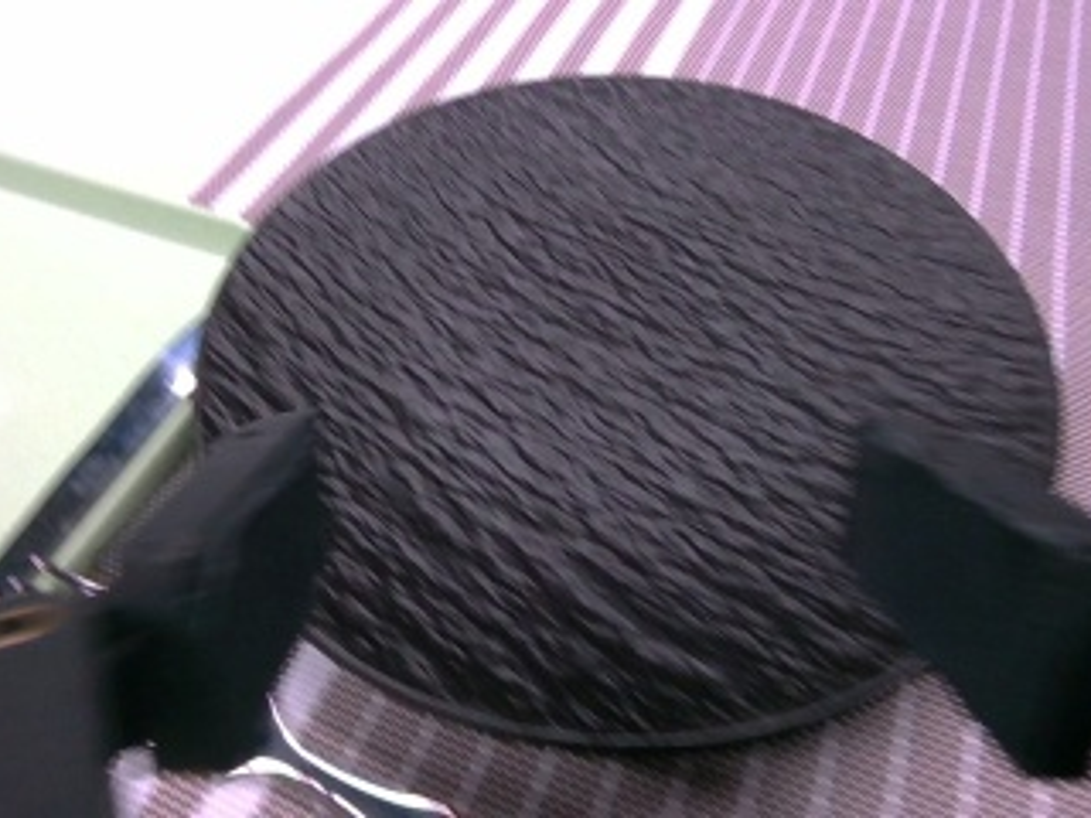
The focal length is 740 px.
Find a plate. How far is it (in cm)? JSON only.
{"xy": [635, 393], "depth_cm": 18.9}
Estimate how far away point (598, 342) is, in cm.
20.0
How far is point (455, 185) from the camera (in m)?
0.230
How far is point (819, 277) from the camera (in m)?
0.203
